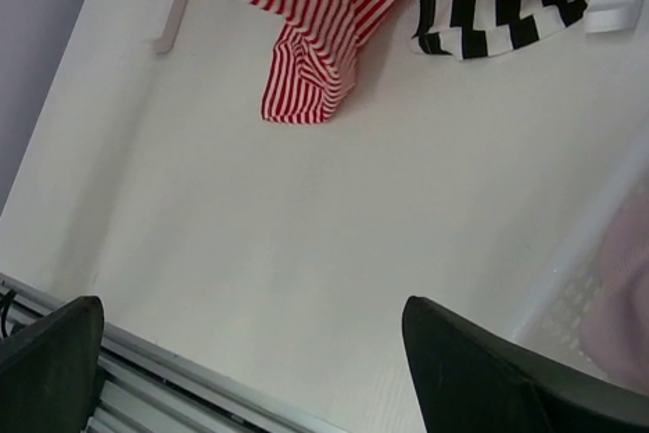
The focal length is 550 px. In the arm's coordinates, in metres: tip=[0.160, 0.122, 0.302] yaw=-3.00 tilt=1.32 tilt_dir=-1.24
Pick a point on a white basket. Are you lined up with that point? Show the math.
White basket: pixel (562, 293)
Where the gripper would land if lowered vertically: (499, 393)
Offset right in the image ≈ 0.051 m
Offset up in the image ≈ 0.061 m
Image right, in the arm's axes = (cos(yaw), sin(yaw)) = (cos(-3.00), sin(-3.00)) = (-0.990, -0.141)
Image up, in the arm's axes = (-sin(yaw), cos(yaw)) = (0.141, -0.990)
Move = offset right × image right + offset up × image up = 0.051 × (-0.990, -0.141) + 0.061 × (0.141, -0.990) = (-0.042, -0.068) m
Goal = tip + move = (0.160, 0.122) + (-0.042, -0.068) = (0.118, 0.054) m
Length of the move = √((-0.042)² + (-0.068)²) = 0.080 m
Lined up (within 0.02 m)? 0.080 ≥ 0.02, so no
